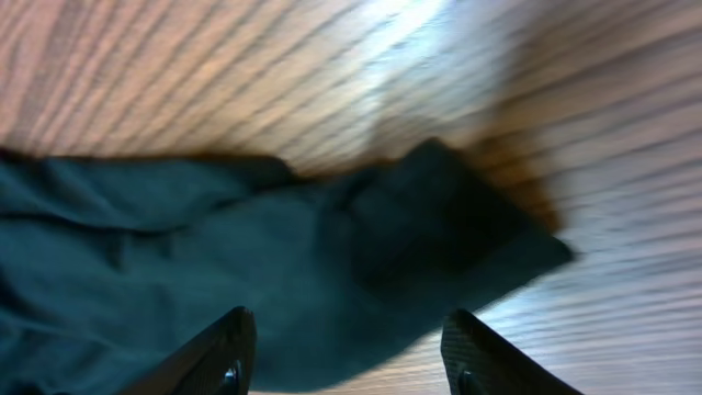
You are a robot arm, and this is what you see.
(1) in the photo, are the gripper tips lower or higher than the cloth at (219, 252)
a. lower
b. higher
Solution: a. lower
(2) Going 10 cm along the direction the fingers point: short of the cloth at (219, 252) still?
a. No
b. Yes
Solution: a. No
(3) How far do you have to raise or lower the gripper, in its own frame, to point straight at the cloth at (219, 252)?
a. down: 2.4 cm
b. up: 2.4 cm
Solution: a. down: 2.4 cm
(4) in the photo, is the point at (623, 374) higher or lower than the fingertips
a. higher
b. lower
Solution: b. lower
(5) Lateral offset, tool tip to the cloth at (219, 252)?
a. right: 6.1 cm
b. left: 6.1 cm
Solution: b. left: 6.1 cm
